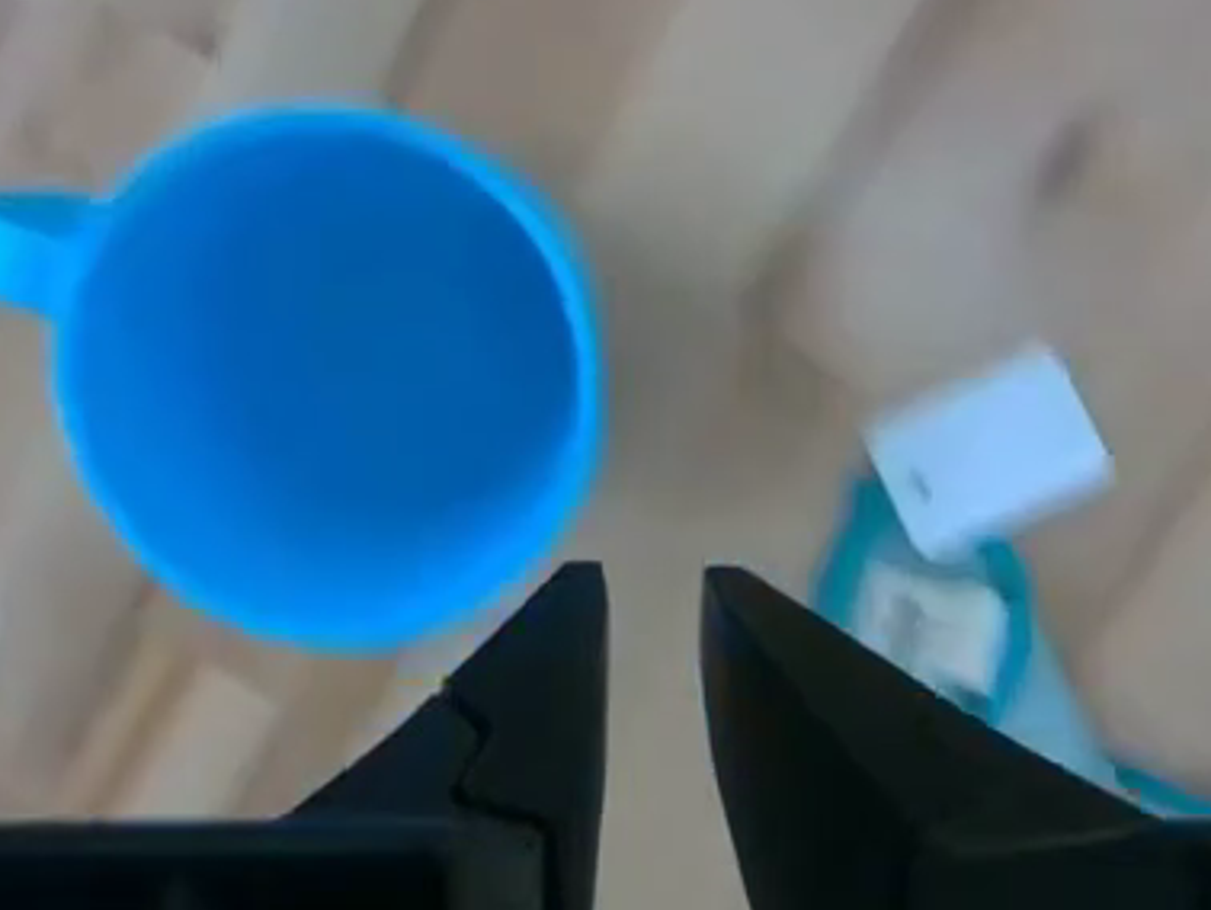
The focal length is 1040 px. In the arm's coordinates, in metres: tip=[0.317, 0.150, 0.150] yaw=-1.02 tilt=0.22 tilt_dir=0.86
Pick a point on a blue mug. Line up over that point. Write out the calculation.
Blue mug: pixel (328, 366)
Going straight down, the gripper lands at: (643, 410)
Error right in the picture ≈ -0.080 m
Error up in the picture ≈ 0.013 m
Picture right, in the arm's axes = (cos(yaw), sin(yaw)) = (cos(-1.02), sin(-1.02)) = (0.523, -0.852)
Picture up, in the arm's axes = (-sin(yaw), cos(yaw)) = (0.852, 0.523)
Move = error right × picture right + error up × picture up = -0.080 × (0.523, -0.852) + 0.013 × (0.852, 0.523) = (-0.031, 0.075) m
New position = tip + move = (0.317, 0.150) + (-0.031, 0.075) = (0.286, 0.225) m
Distance to move = √((-0.031)² + 0.075²) = 0.081 m
Lined up to begin with (within 0.02 m)? 0.081 ≥ 0.02, so no
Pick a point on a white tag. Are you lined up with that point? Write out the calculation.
White tag: pixel (985, 450)
Going straight down, the gripper lands at: (643, 410)
Error right in the picture ≈ 0.089 m
Error up in the picture ≈ -0.010 m
Picture right, in the arm's axes = (cos(yaw), sin(yaw)) = (cos(-1.02), sin(-1.02)) = (0.523, -0.852)
Picture up, in the arm's axes = (-sin(yaw), cos(yaw)) = (0.852, 0.523)
Move = error right × picture right + error up × picture up = 0.089 × (0.523, -0.852) + (-0.010) × (0.852, 0.523) = (0.038, -0.081) m
New position = tip + move = (0.317, 0.150) + (0.038, -0.081) = (0.355, 0.069) m
Distance to move = √(0.038² + (-0.081)²) = 0.089 m
Lined up (within 0.02 m)? 0.089 ≥ 0.02, so no
